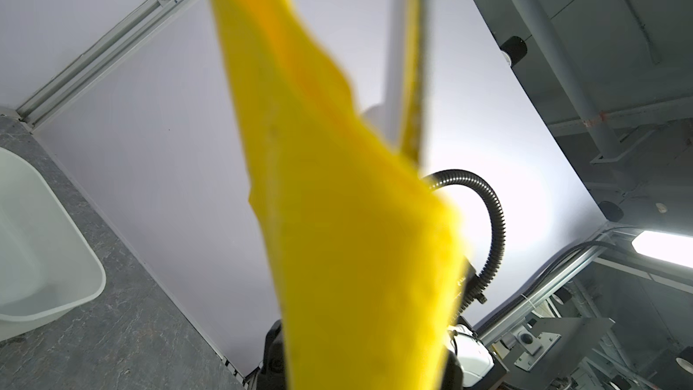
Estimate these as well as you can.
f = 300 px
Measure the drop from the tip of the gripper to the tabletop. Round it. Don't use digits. Thirty-six centimetres.
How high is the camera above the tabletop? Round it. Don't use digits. Thirty-nine centimetres.
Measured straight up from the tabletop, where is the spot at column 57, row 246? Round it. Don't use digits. Four centimetres.
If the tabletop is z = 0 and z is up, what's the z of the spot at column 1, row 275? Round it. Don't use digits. Zero centimetres.
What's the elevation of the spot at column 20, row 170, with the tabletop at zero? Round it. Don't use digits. Six centimetres.
